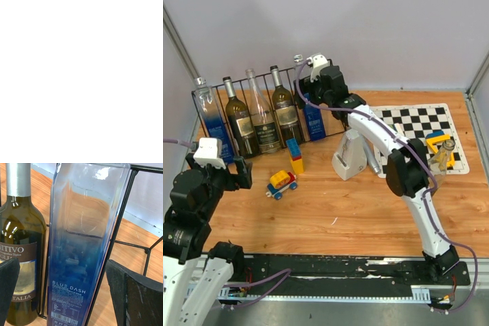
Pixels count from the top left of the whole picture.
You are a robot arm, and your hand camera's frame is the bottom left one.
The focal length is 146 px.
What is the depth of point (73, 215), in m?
0.133
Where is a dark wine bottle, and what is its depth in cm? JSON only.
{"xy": [17, 244], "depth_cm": 18.0}
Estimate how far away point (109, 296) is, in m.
0.298
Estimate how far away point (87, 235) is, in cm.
14.1
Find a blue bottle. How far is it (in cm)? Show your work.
Location: (85, 248)
Edge pixels: (49, 235), (107, 249)
Apparent span = √((107 - 49)² + (249 - 235)²) = 60 px
Physical span ≈ 6.2 cm
Depth = focal length · physical span / apparent span = 146 · 6.2 / 60 = 15.1 cm
